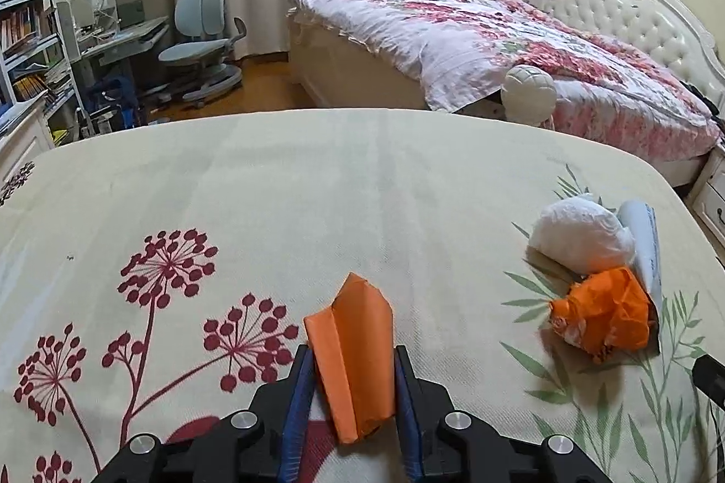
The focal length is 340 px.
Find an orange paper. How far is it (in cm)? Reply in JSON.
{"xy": [350, 336], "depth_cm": 11.5}
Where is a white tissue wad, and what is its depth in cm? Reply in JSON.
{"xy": [574, 231], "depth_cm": 13.8}
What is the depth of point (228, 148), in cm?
22.7
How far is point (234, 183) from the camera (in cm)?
19.9
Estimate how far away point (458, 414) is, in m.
0.08
